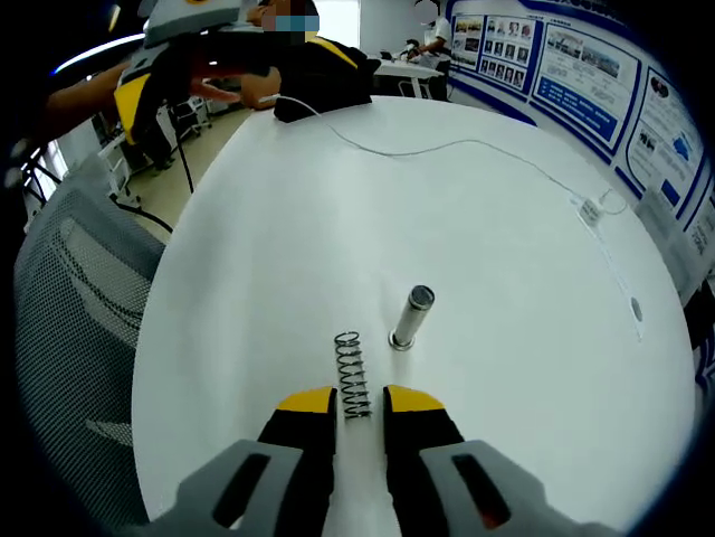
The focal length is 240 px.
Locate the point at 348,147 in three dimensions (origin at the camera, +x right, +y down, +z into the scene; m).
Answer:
(-0.019, -0.184, 0.297)

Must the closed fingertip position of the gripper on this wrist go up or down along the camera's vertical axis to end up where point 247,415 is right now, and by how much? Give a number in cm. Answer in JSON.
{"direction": "down", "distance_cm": 2.4}

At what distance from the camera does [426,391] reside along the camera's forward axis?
5.07 inches

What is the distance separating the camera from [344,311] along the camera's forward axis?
6.24 inches

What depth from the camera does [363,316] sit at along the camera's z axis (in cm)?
15.7

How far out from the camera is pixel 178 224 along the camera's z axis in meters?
0.212

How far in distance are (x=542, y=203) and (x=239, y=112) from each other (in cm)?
459.0

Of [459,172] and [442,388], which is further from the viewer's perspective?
[459,172]

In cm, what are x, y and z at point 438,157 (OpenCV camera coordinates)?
(10.9, -16.9, 29.0)

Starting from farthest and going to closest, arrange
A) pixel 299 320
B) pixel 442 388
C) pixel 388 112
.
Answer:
pixel 388 112
pixel 299 320
pixel 442 388

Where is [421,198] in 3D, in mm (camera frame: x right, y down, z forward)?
(63, -82, 230)

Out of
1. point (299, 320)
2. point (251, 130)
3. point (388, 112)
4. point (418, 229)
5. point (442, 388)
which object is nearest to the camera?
point (442, 388)

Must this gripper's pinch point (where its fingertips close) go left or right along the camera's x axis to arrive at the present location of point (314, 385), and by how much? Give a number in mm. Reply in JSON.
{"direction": "left", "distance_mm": 32}

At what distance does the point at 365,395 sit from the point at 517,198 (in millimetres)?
291

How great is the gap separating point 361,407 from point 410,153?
11.90 inches

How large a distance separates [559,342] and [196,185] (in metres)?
2.449

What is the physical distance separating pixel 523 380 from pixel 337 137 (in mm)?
380

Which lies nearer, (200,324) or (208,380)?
(208,380)

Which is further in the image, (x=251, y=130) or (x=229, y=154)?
(x=251, y=130)

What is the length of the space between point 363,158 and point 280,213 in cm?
13.6

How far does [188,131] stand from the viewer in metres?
2.397

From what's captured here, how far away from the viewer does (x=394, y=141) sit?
1.027 feet

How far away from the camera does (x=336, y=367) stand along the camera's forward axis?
13.7 centimetres

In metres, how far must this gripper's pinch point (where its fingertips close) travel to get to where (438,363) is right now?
0.048

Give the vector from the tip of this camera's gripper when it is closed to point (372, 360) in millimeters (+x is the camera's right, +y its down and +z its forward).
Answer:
(3, -10, 14)

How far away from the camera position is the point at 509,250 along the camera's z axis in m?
0.195

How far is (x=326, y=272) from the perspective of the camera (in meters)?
0.176
